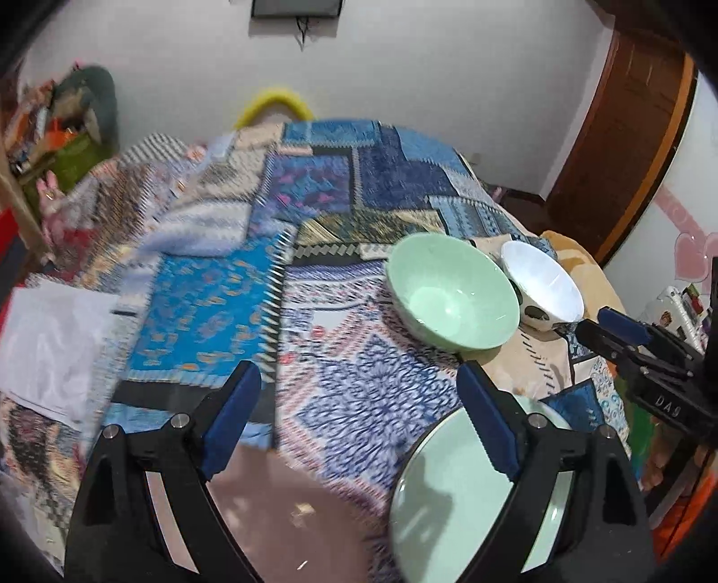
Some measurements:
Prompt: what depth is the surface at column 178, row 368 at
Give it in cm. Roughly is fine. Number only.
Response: 21

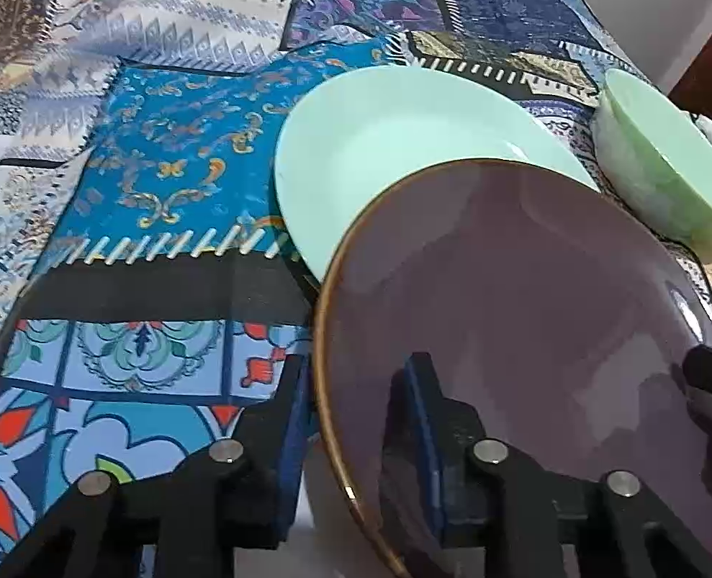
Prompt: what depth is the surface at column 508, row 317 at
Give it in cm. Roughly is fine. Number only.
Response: 15

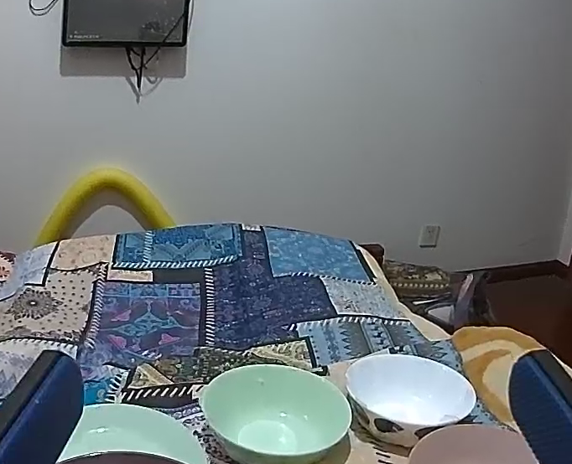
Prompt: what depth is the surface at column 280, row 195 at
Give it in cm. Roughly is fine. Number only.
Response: 186

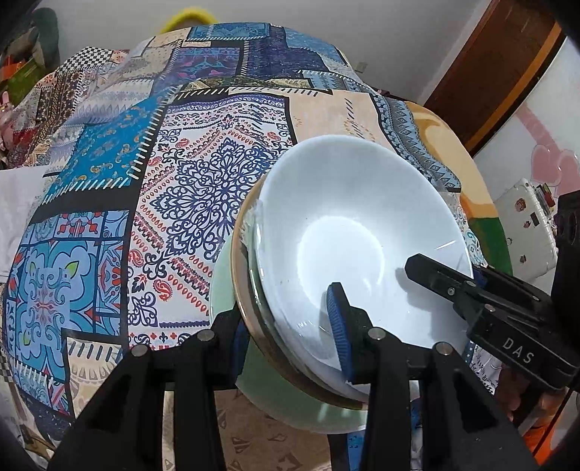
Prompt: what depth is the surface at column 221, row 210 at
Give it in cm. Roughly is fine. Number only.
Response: 19

